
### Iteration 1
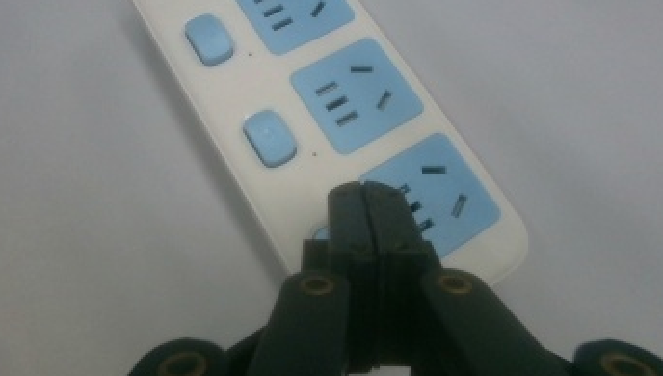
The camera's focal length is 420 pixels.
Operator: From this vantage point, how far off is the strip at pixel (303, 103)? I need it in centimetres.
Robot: 13.8
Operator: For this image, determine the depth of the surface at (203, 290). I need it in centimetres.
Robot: 14.7
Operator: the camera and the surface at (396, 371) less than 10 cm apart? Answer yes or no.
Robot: No.
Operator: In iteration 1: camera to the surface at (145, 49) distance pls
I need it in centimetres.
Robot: 17.3

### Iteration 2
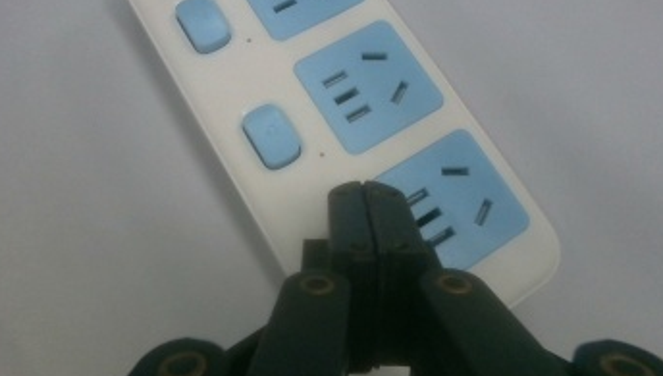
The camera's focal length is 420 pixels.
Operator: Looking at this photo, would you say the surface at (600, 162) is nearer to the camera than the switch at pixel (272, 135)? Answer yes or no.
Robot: No.

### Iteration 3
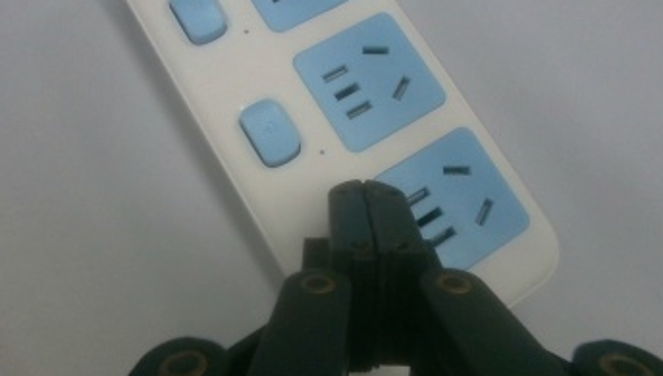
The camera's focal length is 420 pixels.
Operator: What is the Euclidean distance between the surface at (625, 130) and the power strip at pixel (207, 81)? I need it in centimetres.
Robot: 15.4
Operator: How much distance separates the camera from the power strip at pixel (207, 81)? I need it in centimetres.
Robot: 11.7
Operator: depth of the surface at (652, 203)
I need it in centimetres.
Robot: 15.6

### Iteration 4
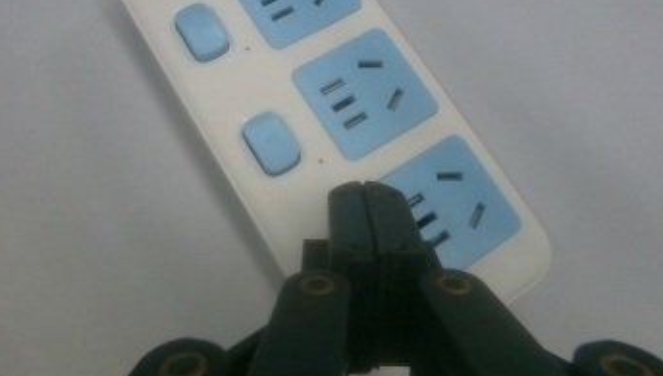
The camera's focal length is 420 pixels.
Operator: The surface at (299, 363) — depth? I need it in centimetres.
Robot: 5.5
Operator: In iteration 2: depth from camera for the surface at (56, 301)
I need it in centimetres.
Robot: 13.2
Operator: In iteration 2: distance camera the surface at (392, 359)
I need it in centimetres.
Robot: 8.1
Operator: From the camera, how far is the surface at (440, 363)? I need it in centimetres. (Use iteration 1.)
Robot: 6.5
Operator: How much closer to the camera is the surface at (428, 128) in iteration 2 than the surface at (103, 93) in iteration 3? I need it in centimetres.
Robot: 2.1
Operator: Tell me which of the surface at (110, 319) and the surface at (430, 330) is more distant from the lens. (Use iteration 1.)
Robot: surface at (110, 319)
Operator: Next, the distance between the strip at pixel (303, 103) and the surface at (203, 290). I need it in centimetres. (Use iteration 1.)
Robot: 7.4
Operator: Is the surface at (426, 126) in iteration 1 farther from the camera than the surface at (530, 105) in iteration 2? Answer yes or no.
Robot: No.
